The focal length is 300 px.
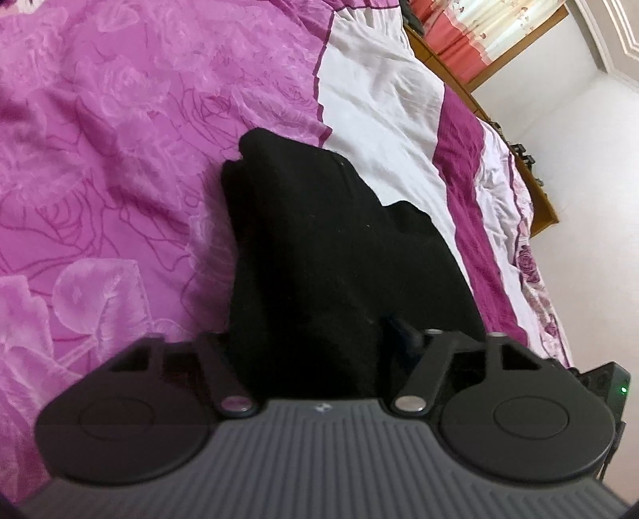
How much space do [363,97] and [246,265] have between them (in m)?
0.460

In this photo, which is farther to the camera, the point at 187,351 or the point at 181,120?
the point at 181,120

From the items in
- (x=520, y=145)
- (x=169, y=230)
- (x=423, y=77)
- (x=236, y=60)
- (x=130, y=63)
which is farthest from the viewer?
(x=520, y=145)

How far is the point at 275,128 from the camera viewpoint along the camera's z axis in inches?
10.49

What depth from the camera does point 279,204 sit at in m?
0.146

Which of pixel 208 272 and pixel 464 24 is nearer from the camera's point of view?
pixel 208 272

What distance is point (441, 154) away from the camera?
1.818ft

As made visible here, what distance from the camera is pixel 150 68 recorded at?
0.582 feet

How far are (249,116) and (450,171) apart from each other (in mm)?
455

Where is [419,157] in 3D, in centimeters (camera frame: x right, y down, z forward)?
(17.5, -16.3, 51.0)

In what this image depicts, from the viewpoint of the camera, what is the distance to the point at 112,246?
0.115m

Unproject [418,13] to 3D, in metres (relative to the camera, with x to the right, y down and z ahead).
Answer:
(0.740, -1.833, 1.717)

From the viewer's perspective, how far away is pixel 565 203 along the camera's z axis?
1.811m

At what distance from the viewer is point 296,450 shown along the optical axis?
0.151 feet

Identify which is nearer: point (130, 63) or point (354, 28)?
point (130, 63)

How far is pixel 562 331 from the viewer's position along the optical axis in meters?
0.804

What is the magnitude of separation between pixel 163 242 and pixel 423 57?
2.316 metres

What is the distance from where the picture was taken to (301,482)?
0.039 meters

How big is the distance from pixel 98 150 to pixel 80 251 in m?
0.062

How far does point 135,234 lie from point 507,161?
37.68 inches

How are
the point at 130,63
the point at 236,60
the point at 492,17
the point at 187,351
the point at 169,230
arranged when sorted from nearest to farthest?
the point at 187,351, the point at 169,230, the point at 130,63, the point at 236,60, the point at 492,17

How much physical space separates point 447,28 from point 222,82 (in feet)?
8.052

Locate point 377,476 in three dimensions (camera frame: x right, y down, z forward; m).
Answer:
(0.009, 0.040, 0.039)
